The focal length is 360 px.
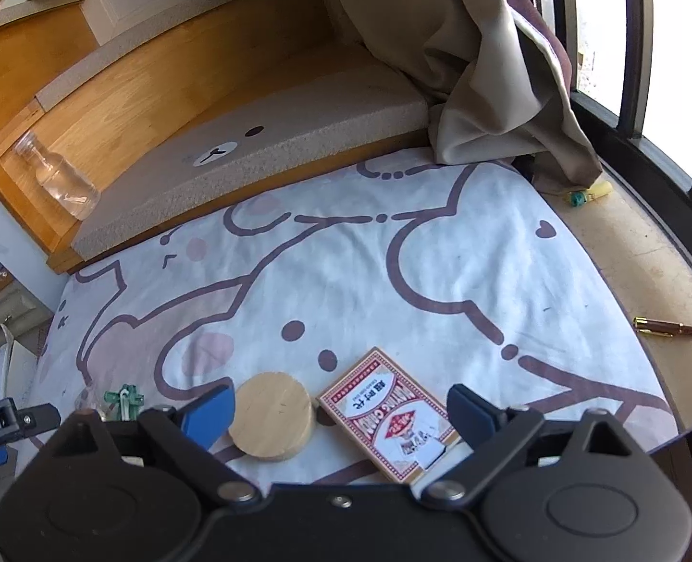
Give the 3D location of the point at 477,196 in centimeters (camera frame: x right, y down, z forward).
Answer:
(13.8, -9.0, 35.2)

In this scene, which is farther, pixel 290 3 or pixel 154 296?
pixel 290 3

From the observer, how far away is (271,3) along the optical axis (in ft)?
1.939

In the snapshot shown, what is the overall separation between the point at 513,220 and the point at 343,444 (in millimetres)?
254

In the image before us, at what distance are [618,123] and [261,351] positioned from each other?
45.0 cm

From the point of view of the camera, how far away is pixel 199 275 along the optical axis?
1.231 feet

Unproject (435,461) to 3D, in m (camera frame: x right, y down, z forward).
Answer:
(0.055, 0.110, 0.194)

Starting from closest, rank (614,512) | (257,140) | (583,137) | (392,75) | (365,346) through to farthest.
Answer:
(614,512) < (365,346) < (583,137) < (257,140) < (392,75)

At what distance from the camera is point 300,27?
682 mm

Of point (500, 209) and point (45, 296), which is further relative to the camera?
point (45, 296)

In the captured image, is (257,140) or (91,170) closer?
(257,140)

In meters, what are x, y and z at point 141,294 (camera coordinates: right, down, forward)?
(-0.252, 0.014, 0.389)

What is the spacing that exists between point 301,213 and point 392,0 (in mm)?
348

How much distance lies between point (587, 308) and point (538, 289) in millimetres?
47

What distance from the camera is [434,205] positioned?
35.5 cm

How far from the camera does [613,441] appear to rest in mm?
63

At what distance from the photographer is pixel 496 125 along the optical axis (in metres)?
0.347

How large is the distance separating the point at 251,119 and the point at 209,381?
1.239 ft

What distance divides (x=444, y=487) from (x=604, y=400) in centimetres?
22.4

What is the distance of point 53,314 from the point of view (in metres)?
0.605

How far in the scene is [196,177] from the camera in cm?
40.5

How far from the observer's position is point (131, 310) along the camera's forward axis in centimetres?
37.4

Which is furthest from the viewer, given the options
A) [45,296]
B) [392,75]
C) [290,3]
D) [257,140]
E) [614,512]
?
[290,3]
